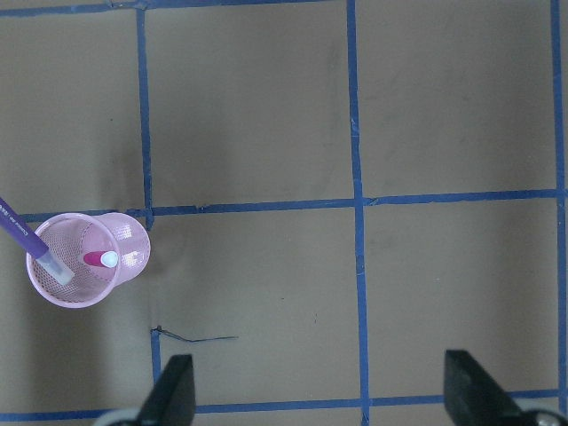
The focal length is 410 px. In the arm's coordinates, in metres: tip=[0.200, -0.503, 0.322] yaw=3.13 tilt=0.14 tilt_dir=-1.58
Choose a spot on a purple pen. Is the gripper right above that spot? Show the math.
Purple pen: at (19, 230)
Going straight down, the gripper lands at: (297, 269)
Offset right in the image: about -0.222 m
Offset up in the image: about 0.054 m
Image right, in the arm's axes = (cos(yaw), sin(yaw)) = (cos(3.13), sin(3.13)) = (-1.000, 0.012)
Image up, in the arm's axes = (-sin(yaw), cos(yaw)) = (-0.012, -1.000)
Move = offset right * image right + offset up * image up = -0.222 * (-1.000, 0.012) + 0.054 * (-0.012, -1.000) = (0.221, -0.057) m
Target = tip + move = (0.200, -0.503) + (0.221, -0.057) = (0.421, -0.560) m
Length of the move = sqrt(0.221^2 + (-0.057)^2) = 0.228 m
Lined up (within 0.02 m)? 0.228 >= 0.02, so no
